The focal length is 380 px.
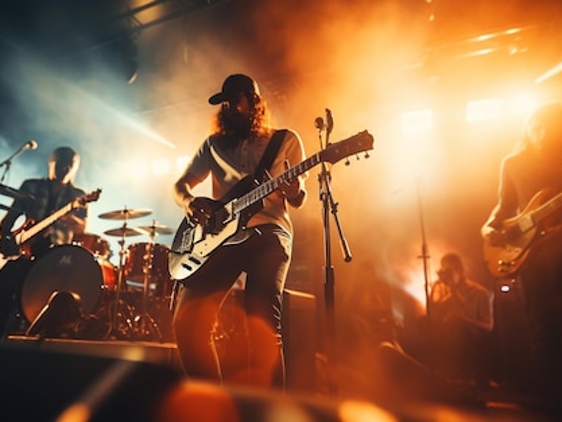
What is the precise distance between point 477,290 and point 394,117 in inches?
161

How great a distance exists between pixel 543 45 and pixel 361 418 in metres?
8.80

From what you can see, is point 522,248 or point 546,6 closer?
point 522,248

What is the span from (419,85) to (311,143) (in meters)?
2.55

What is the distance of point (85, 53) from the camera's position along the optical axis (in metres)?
8.03

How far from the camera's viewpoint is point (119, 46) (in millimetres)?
7602

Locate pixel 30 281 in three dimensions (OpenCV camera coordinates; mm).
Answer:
(-3078, 860, 4541)

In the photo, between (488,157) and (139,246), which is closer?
(139,246)

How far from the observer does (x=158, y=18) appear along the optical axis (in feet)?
24.2

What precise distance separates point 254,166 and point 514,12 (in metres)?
6.03

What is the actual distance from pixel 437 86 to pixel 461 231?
3292 millimetres

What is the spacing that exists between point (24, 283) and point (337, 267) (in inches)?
239

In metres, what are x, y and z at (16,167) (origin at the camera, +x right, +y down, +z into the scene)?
(-6.48, -1.05, 9.06)

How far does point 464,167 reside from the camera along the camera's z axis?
8.97 m

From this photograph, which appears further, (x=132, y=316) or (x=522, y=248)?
(x=132, y=316)

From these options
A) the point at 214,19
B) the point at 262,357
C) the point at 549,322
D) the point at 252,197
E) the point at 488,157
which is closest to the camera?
the point at 262,357

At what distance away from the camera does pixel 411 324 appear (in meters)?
8.71

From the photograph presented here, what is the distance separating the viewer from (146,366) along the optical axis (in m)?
0.38

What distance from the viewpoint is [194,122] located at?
974cm

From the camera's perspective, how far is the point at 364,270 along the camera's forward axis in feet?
24.4

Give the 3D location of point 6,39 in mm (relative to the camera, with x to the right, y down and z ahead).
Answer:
(-5607, -3486, 7518)

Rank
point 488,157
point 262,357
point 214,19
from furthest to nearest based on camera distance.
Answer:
point 488,157, point 214,19, point 262,357

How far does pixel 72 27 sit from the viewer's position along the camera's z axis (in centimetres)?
748
